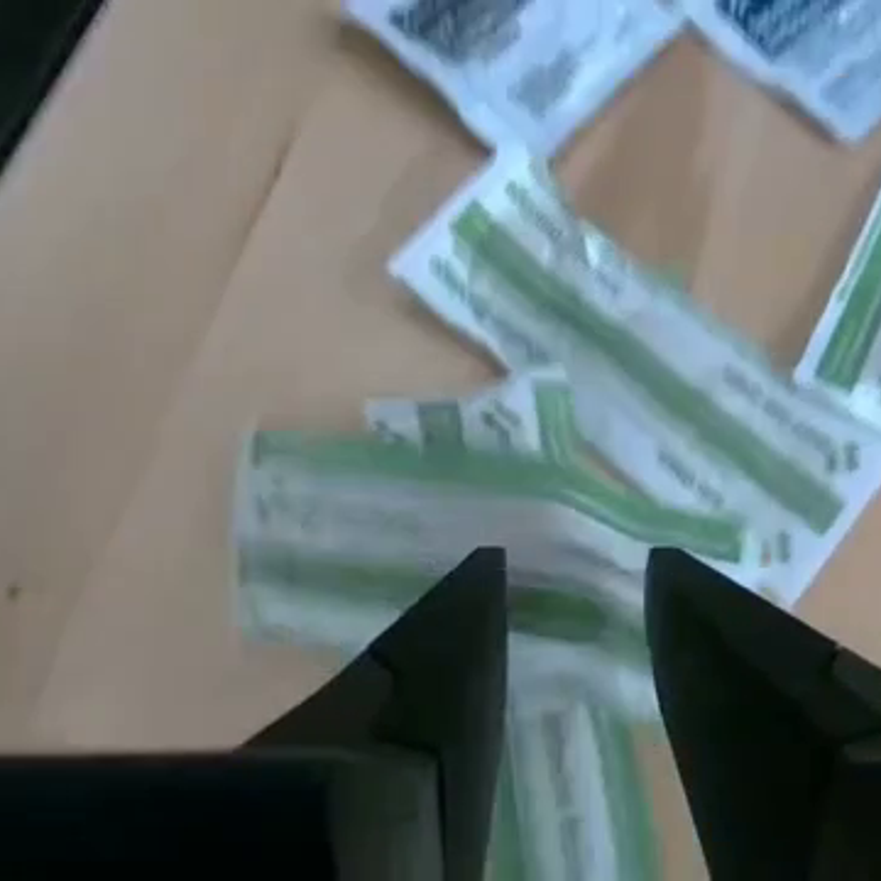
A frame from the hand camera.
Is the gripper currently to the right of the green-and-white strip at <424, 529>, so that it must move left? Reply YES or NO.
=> YES
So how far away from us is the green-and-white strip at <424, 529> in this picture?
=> 128 mm
